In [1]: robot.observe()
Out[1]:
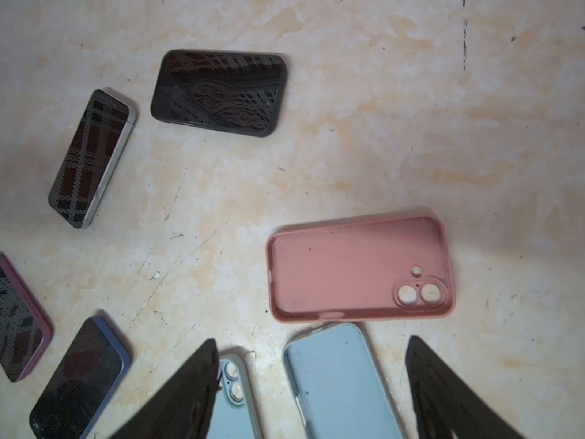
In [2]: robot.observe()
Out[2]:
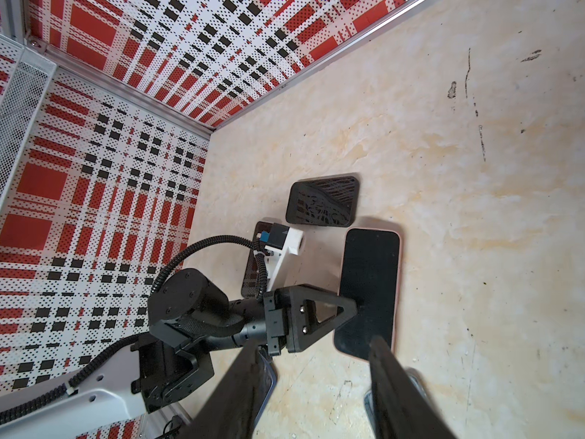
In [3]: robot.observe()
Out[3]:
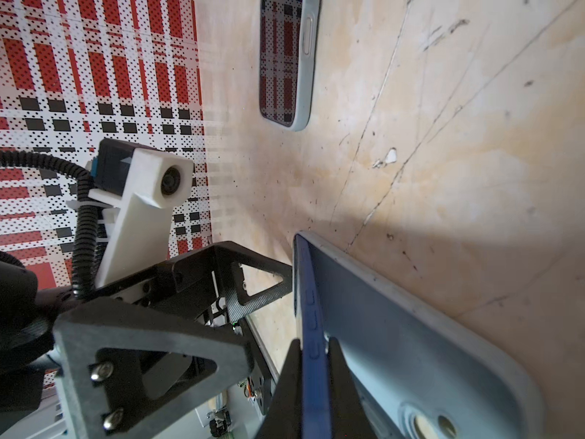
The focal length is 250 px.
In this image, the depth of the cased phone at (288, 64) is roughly 0.160m.
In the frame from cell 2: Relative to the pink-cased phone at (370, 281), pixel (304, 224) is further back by 0.115m.
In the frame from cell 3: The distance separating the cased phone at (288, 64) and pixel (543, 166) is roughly 0.146m.
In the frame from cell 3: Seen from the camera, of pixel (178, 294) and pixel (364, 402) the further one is pixel (178, 294).
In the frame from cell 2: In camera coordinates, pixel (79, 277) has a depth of 0.672m.
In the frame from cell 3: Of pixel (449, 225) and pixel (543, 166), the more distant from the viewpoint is pixel (449, 225).
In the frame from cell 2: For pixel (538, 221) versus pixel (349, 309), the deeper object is pixel (349, 309).
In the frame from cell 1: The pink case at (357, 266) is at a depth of 0.205m.
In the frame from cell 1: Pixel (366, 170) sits 0.210m from the camera.
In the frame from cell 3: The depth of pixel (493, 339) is 0.080m.
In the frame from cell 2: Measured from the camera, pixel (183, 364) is 0.310m away.
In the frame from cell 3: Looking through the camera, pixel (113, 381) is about 0.117m away.
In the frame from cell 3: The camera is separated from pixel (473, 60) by 0.075m.
